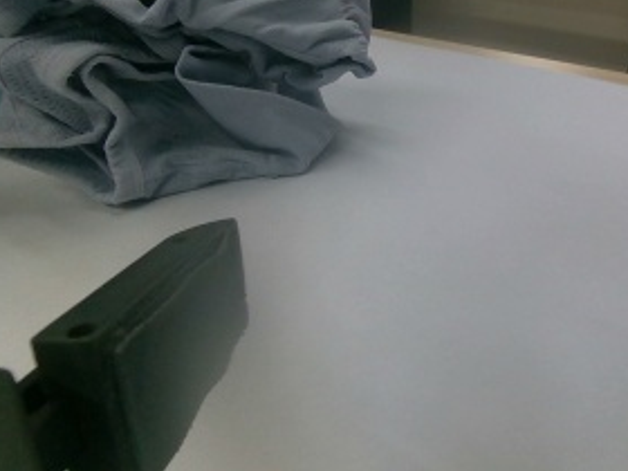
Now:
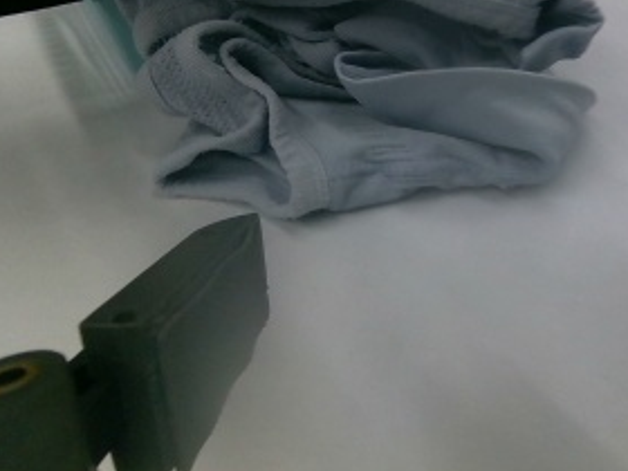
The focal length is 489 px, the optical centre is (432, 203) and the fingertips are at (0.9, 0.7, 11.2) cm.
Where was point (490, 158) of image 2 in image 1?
[262, 158]
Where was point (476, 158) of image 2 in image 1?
[252, 159]
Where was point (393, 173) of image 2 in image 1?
[191, 173]
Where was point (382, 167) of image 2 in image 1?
[182, 169]
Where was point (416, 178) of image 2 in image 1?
[208, 175]
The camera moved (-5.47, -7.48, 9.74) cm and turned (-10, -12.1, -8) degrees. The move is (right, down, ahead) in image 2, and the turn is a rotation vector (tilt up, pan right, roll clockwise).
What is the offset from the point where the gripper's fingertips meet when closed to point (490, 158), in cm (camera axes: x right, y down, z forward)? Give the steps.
Match in image 1: (262, 158)
Lens distortion: small
With the camera's turn undone = (262, 158) rotated by (10, 12.1, 8) degrees = (381, 58)
Shift in x = 381 - 490 = -109 px
Pixels from centre = 381 - 432 = -51 px
Depth = (focal length * move right - pixels from centre * move ahead) / shift = (489 * (-5.47) - (-51) * 9.74) / (-109) = (-2674.83 - (-496.74)) / (-109) = -2178.09 / (-109) = 20.0 cm
Right of the camera = (x - centre x) * depth / focal length = (490 - 432) * 20.0 / 489 = 2.4 cm
Down from the camera = (y - centre y) * depth / focal length = (158 - 203) * 20.0 / 489 = -1.8 cm
Offset = (right, down, depth) - fingertips = (2.4, -1.8, 20.0) - (0.9, 0.7, 11.2) = (1.5, -2.5, 8.8) cm
Is that point where the fingertips would close? no
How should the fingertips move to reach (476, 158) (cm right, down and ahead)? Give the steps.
Match in image 1: (252, 159)
Lens distortion: small
With the camera's turn undone = (252, 159) rotated by (10, 12.1, 8) degrees = (372, 58)
Shift in x = 372 - 476 = -104 px
Pixels from centre = 372 - 432 = -60 px
Depth = (focal length * move right - pixels from centre * move ahead) / shift = (489 * (-5.47) - (-60) * 9.74) / (-104) = (-2674.83 - (-584.4)) / (-104) = -2090.43 / (-104) = 20.1 cm
Right of the camera = (x - centre x) * depth / focal length = (476 - 432) * 20.1 / 489 = 1.8 cm
Down from the camera = (y - centre y) * depth / focal length = (158 - 203) * 20.1 / 489 = -1.8 cm
Offset = (right, down, depth) - fingertips = (1.8, -1.8, 20.1) - (0.9, 0.7, 11.2) = (0.9, -2.5, 8.9) cm
Is that point where the fingertips would close? no
